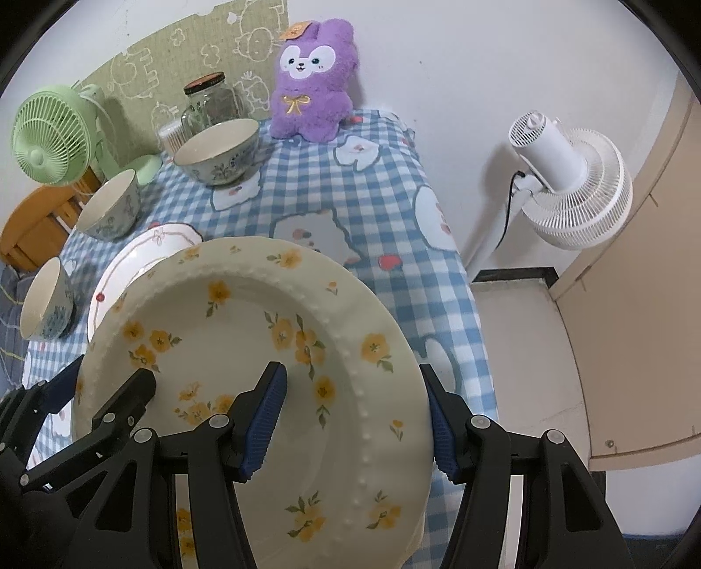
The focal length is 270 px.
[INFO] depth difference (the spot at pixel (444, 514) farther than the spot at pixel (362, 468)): 7 cm
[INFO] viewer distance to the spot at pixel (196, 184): 34 cm
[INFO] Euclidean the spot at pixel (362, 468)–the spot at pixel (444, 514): 14 cm
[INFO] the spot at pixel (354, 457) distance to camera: 8 cm
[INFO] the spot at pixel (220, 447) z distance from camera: 7 cm
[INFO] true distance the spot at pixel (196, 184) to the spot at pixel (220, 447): 41 cm
